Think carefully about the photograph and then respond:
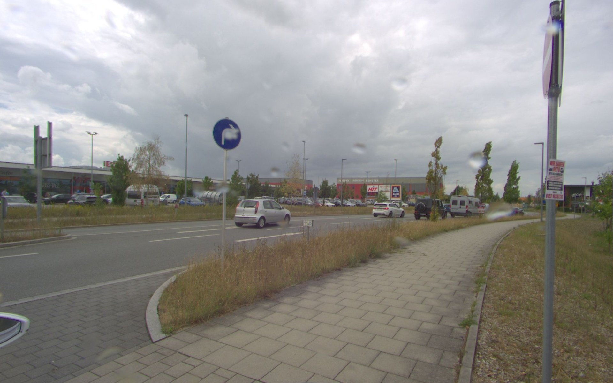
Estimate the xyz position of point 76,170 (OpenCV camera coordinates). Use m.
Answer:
(-44.94, -5.05, 61.25)

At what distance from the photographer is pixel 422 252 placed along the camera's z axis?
31.1ft

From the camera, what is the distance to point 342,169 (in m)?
44.8

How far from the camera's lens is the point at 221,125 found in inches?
237

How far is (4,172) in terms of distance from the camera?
54706mm

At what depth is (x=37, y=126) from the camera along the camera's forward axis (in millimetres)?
15631

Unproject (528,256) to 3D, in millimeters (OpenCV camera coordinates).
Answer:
(6273, 1618, 8853)

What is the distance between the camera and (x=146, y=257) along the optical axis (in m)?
8.17

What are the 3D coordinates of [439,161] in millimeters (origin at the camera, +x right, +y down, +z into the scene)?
(8478, -2235, 20082)

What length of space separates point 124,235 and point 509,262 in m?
12.7

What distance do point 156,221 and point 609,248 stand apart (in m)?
29.9

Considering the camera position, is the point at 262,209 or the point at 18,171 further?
the point at 18,171

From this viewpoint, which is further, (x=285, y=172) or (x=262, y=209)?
(x=285, y=172)

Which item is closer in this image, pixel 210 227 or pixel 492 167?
pixel 210 227

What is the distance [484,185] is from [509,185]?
10248 millimetres

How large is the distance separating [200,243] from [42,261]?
14.1ft

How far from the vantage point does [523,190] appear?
37.0 m

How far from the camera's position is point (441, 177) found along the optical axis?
2014cm

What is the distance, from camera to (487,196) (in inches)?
1174

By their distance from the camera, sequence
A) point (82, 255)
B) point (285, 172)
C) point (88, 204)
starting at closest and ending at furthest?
point (82, 255) → point (88, 204) → point (285, 172)

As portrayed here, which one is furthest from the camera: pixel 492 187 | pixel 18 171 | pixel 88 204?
pixel 18 171

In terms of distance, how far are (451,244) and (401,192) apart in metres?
48.6

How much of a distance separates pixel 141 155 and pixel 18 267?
807 inches
